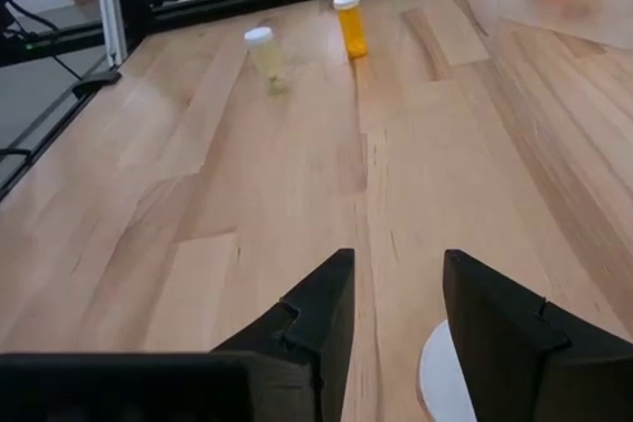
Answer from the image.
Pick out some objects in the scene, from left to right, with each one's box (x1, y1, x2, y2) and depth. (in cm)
- clear pill bottle: [245, 27, 287, 94]; 39.9 cm
- white round disc: [419, 321, 475, 422]; 18.4 cm

